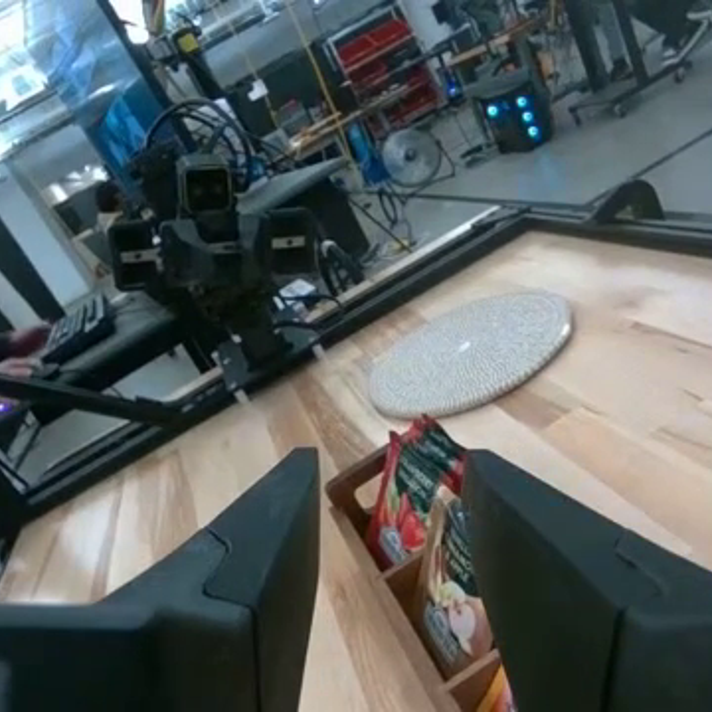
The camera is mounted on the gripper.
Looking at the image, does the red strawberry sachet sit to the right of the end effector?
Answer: yes
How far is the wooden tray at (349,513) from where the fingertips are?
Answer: about 0.283 metres
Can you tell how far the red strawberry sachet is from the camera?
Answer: about 0.360 metres
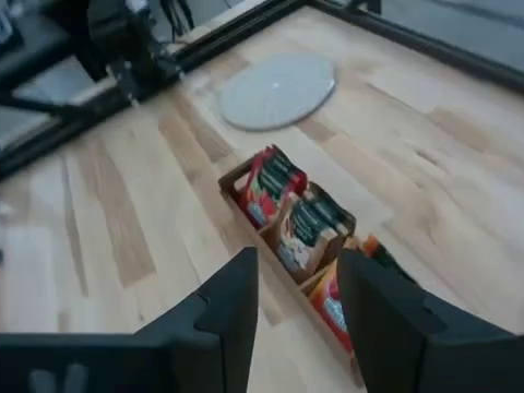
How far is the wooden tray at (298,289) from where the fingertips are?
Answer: about 0.212 metres
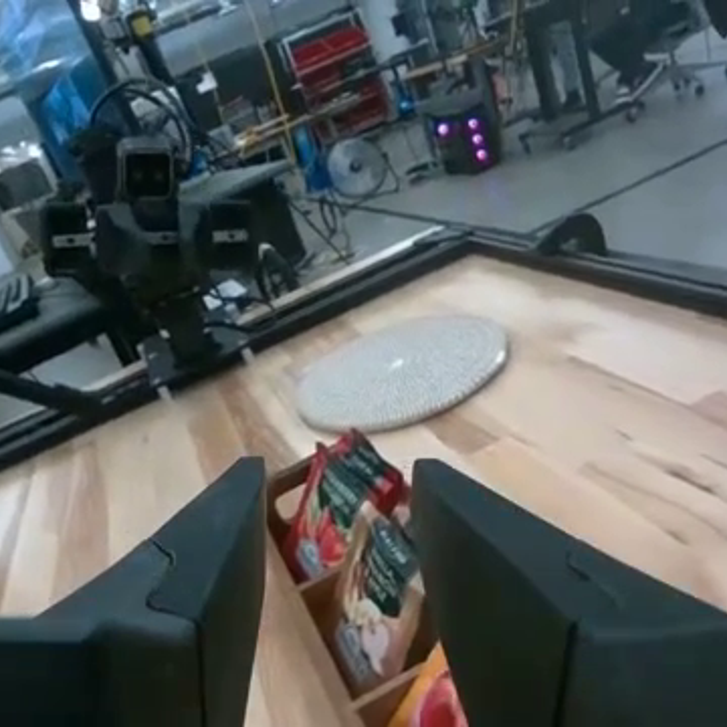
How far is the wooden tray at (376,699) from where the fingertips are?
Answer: about 0.179 metres
